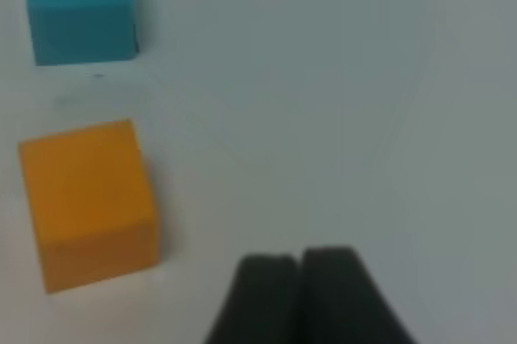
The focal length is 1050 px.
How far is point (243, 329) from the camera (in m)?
0.097
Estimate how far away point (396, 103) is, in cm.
44.2
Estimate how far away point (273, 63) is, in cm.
45.0
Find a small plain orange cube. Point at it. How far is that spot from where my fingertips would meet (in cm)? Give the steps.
Where the fingertips would meet: at (277, 303), depth ≈ 12.0 cm
Small plain orange cube: at (96, 221), depth ≈ 35.1 cm
Ahead = object depth − fingertip depth = 35.1 − 12.0 = 23.1 cm
Right of the fingertips ≈ -5.5 cm
Down from the fingertips ≈ 3.0 cm
Total distance = √(ahead² + right² + down²) = √(23.1² + (-5.5)² + 3.0²) = 23.9 cm
